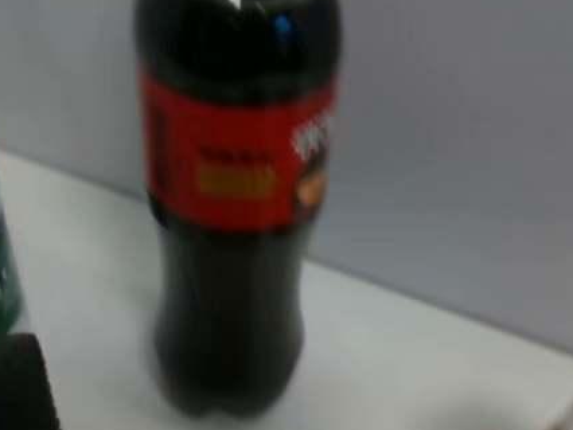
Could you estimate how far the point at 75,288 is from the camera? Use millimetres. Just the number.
382

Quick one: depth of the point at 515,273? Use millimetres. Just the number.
355

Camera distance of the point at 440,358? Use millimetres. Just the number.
368

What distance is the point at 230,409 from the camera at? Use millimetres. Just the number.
338

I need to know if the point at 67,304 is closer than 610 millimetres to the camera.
Yes.

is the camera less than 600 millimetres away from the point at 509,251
Yes.

